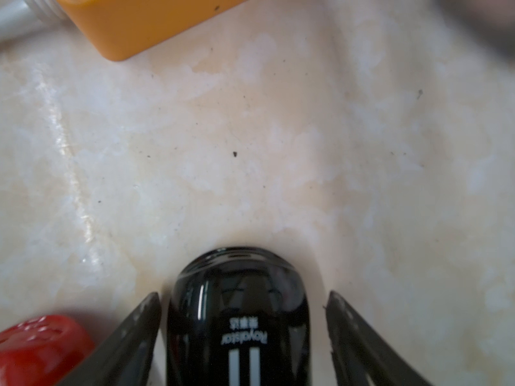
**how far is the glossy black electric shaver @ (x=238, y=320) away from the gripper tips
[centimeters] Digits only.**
2.0

